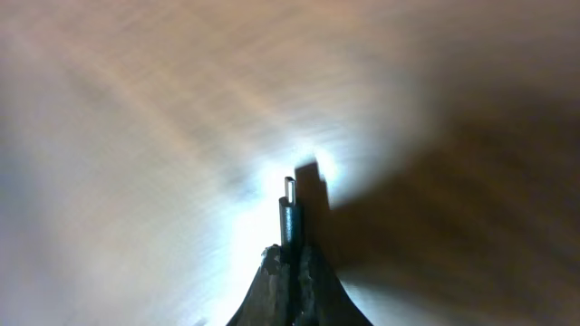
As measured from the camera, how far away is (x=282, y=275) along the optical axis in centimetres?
7.5

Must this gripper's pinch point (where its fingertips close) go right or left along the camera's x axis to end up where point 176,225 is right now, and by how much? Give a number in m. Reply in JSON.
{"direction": "left", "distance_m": 0.047}

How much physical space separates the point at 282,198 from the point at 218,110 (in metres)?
0.037

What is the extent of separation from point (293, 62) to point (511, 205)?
67 mm

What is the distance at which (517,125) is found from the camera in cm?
6.5

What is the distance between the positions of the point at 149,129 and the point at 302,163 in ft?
0.222

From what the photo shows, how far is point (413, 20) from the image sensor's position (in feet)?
0.229

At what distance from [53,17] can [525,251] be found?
195mm

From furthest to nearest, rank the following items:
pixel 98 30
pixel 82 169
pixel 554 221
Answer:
pixel 82 169, pixel 98 30, pixel 554 221

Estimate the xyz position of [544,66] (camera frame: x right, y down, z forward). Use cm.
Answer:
(5.4, -2.0, 6.1)

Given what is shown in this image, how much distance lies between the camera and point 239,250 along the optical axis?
0.111 metres

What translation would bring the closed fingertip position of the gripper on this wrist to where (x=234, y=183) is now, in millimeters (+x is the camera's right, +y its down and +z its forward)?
(-19, -27, 10)

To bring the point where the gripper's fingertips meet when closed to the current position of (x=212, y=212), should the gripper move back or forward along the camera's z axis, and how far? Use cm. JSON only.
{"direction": "forward", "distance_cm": 1.8}

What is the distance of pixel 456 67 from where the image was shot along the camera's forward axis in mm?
68

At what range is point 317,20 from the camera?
0.262ft

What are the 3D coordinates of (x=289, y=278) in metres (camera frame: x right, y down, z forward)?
(0.001, 0.030, 0.075)

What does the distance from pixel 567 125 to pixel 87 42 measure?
0.164 metres

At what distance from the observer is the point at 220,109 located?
101mm

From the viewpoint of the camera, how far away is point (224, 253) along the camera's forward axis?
0.114m

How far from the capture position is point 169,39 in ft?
0.341

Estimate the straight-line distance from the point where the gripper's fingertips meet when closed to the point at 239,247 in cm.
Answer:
2.4

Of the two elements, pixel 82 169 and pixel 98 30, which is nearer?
pixel 98 30

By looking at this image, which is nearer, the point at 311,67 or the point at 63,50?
the point at 311,67

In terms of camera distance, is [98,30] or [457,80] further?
[98,30]

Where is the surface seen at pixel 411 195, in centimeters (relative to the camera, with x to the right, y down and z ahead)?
(3.3, 0.9, 7.9)

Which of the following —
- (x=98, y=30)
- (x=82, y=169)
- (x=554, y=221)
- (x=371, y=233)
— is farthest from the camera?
(x=82, y=169)
